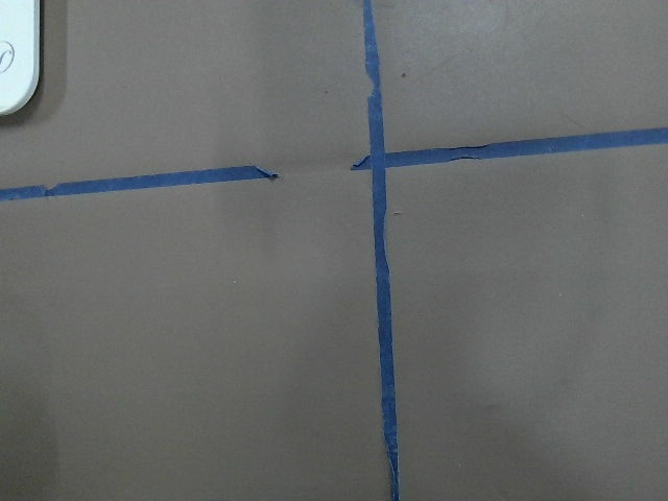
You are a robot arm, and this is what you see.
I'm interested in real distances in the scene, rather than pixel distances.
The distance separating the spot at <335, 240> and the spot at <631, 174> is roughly 199 mm.
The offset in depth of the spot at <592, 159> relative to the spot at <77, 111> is -69 mm.
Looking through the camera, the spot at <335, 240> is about 346 mm away.
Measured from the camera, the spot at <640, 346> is 310 mm away.
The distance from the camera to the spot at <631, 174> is 310 mm.
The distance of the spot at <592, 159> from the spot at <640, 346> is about 125 mm.
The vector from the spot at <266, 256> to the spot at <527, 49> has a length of 229 mm.
